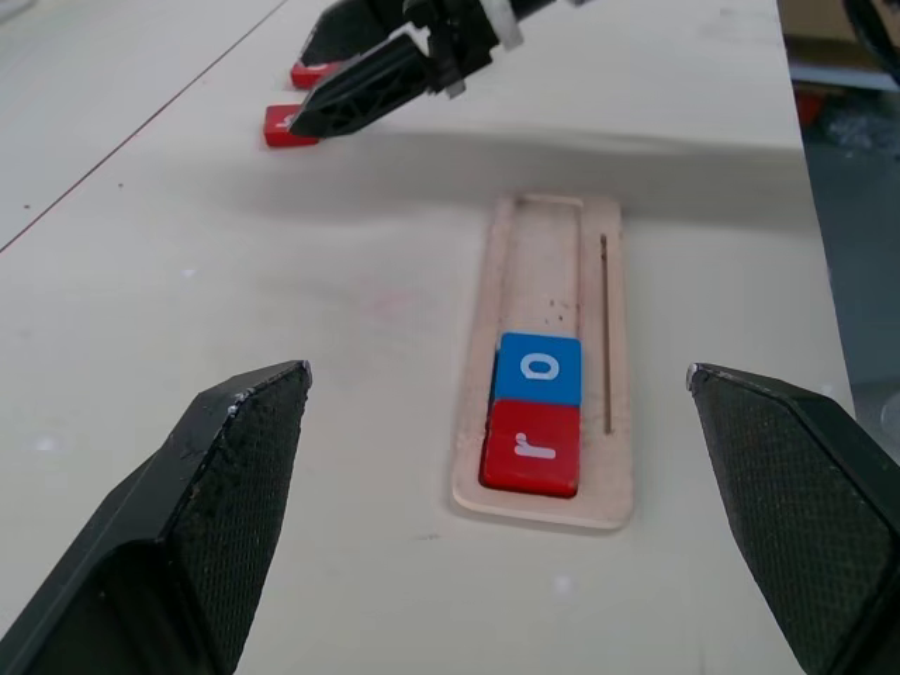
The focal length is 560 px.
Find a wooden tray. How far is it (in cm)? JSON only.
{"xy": [551, 274], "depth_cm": 24.1}
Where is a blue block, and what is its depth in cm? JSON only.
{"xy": [539, 366], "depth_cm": 20.3}
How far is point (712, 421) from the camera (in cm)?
9.5
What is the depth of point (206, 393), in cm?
7.7
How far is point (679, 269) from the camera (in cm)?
24.5
